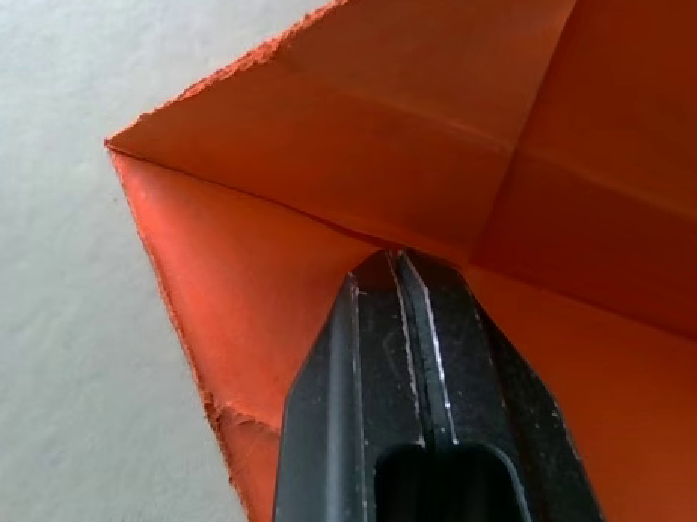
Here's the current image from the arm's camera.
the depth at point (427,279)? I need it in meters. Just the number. 0.076
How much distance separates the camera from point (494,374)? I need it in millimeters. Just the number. 65
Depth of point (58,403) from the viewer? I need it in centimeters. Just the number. 9.7
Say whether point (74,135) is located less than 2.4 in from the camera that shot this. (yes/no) No.
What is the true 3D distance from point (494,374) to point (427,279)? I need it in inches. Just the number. 0.6
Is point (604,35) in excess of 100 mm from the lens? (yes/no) No.
